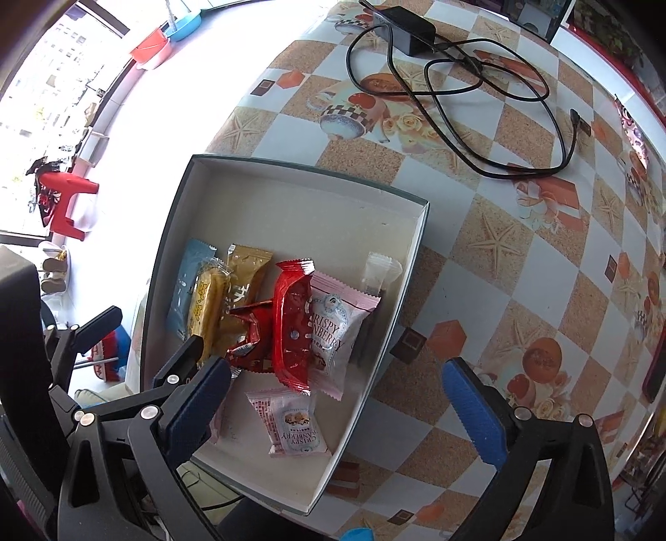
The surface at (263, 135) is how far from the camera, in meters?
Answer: Depth: 0.215 meters.
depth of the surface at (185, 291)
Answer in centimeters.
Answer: Estimated at 20.6 centimeters.
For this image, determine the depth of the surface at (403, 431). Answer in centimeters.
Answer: About 19.2 centimeters.
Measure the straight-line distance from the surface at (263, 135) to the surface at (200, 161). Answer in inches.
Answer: About 2.6 inches apart.
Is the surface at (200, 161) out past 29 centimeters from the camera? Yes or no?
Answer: No
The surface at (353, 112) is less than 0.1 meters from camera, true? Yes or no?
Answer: No
